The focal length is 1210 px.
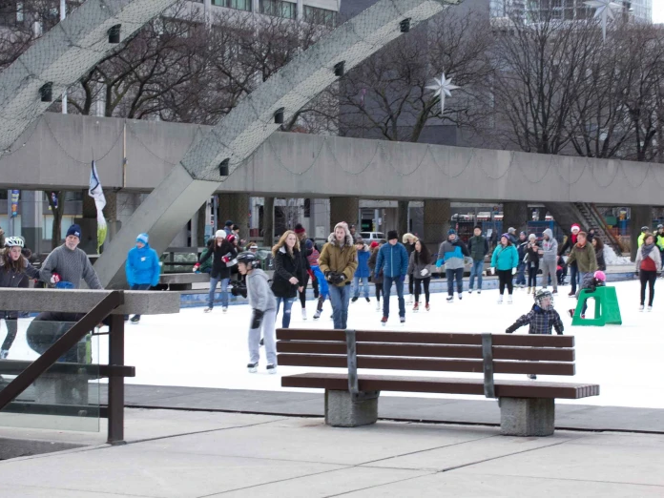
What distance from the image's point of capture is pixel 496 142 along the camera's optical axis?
2406 inches

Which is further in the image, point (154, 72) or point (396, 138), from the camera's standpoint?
point (396, 138)

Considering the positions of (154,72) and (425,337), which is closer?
(425,337)

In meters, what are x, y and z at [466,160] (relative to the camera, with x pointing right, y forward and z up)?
(4.86, 43.82, 3.20)

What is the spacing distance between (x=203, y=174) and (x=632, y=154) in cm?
4642

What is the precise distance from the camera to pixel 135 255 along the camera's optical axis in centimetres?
1968

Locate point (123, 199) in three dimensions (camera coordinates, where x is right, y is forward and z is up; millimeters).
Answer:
(-10129, 58910, 2387)

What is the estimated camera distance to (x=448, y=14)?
58.2 meters

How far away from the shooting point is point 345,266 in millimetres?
16155

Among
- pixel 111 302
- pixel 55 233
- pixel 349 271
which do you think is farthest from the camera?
pixel 55 233

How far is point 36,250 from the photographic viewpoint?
67.8 meters

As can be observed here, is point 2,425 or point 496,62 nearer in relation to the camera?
point 2,425

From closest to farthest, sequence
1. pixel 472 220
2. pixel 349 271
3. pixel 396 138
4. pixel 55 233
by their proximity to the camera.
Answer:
1. pixel 349 271
2. pixel 55 233
3. pixel 396 138
4. pixel 472 220

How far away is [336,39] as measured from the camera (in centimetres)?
2202

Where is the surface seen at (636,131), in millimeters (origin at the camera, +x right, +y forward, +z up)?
(15709, 62156, 6072)

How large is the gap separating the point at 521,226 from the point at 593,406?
133 feet

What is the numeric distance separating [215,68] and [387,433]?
40892 mm

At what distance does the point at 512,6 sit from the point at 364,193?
73.3 feet

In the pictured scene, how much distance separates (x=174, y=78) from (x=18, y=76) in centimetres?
2413

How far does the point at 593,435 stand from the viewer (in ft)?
28.6

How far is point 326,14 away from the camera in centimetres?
6063

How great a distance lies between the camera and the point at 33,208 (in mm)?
71345

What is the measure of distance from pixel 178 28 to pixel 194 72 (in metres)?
1.88
